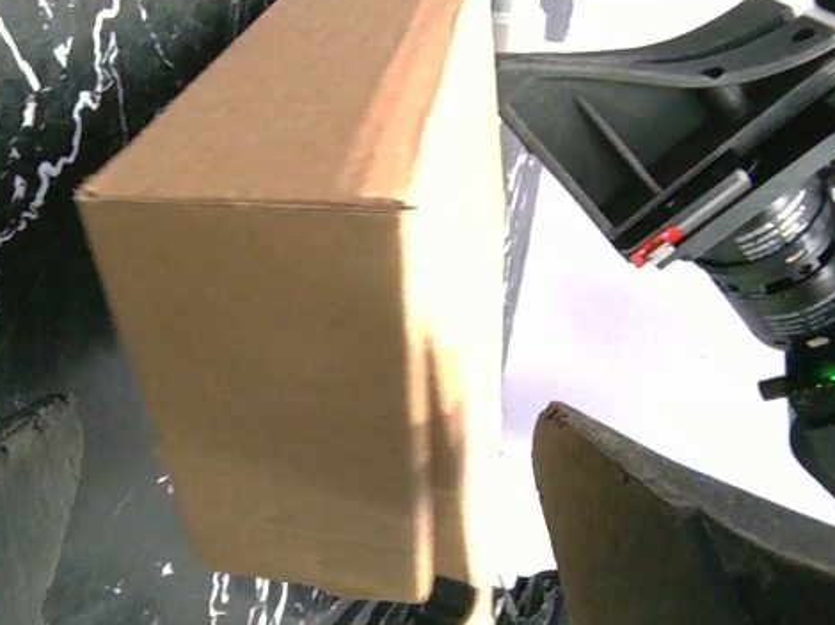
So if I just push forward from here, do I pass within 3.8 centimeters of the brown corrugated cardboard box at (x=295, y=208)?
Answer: No.
